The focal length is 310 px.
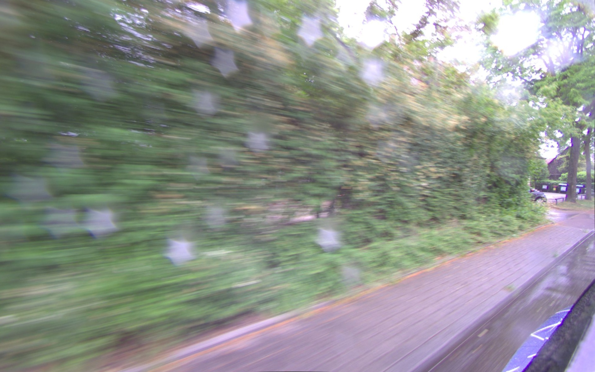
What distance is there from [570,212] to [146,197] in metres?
21.1

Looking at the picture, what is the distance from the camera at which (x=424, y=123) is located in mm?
6141

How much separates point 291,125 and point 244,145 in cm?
75

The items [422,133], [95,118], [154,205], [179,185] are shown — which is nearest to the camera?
[95,118]

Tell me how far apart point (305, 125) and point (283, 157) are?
1.74 ft

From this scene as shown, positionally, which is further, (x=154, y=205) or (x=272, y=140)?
(x=272, y=140)

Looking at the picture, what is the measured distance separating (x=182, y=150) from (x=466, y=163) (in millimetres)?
7069

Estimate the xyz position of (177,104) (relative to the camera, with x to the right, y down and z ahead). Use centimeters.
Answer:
(-106, -69, 281)

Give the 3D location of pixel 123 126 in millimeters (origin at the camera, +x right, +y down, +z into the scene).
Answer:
(-1417, -452, 2559)

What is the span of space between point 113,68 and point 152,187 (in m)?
1.00

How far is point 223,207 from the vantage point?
3.29m

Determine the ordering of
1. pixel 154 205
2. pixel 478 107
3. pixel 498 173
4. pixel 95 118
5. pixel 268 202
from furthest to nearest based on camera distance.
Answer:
1. pixel 498 173
2. pixel 478 107
3. pixel 268 202
4. pixel 154 205
5. pixel 95 118

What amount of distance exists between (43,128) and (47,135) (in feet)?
0.22

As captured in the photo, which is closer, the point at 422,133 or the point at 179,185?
the point at 179,185

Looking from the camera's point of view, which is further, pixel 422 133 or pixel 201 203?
pixel 422 133

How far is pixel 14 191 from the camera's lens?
2.15 meters

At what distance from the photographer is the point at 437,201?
679 cm

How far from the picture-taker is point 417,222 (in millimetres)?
6527

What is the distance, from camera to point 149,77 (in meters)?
2.60

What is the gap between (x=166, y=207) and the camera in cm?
279

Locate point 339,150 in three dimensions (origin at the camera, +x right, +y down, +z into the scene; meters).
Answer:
(0.71, -0.48, 4.73)

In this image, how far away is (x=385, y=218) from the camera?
557 centimetres

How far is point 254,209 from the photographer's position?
348cm
